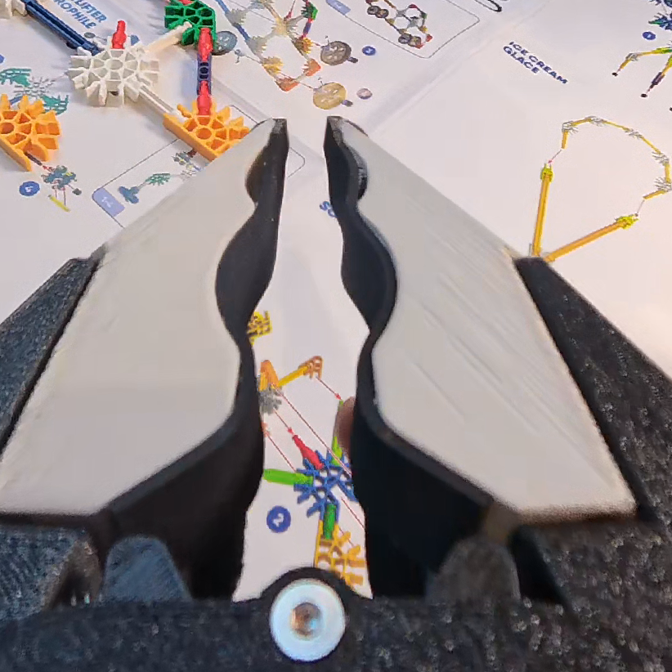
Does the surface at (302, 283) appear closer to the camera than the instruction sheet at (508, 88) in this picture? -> yes
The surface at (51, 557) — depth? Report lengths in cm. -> around 6.4 cm
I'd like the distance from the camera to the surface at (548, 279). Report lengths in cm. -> around 9.3 cm
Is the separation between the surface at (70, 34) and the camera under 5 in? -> no
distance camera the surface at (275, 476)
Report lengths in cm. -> around 20.7 cm
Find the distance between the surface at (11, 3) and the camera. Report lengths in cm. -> around 26.7 cm
